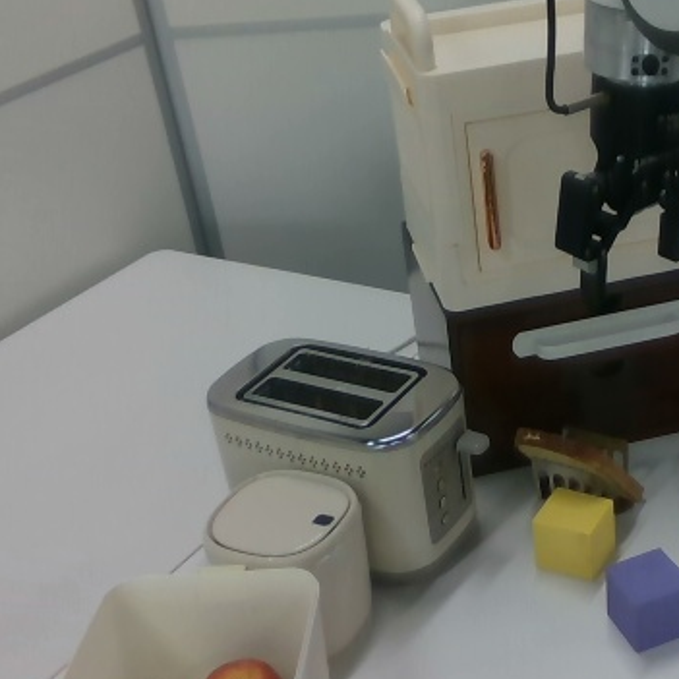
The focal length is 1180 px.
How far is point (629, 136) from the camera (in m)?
0.834
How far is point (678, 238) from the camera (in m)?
0.944
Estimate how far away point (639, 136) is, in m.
0.832
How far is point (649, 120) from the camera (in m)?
0.826
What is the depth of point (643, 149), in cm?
83.7
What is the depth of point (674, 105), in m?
0.824
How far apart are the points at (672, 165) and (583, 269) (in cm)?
10.4
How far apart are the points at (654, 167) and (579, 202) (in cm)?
7.5
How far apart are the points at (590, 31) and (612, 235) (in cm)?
14.8
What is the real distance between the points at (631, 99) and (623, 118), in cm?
1.5
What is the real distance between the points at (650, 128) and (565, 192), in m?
0.075
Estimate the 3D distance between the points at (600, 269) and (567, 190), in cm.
7.1
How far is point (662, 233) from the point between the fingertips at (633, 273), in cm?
4.7
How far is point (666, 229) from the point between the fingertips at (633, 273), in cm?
4.8
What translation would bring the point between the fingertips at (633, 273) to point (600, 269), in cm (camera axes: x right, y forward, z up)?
-3.0, -4.7, -0.2
